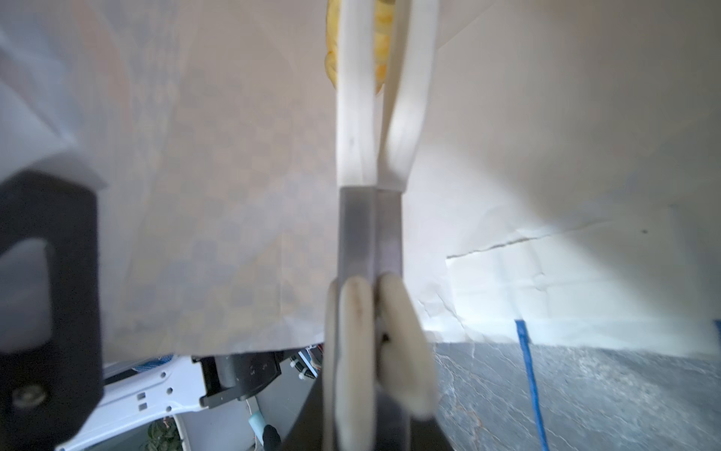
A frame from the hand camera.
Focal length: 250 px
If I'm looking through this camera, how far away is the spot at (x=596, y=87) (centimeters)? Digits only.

16.1

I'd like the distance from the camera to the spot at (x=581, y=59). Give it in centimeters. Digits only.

16.5

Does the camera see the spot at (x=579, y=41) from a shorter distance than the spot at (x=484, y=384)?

yes

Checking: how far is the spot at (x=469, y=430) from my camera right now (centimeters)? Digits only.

24.3

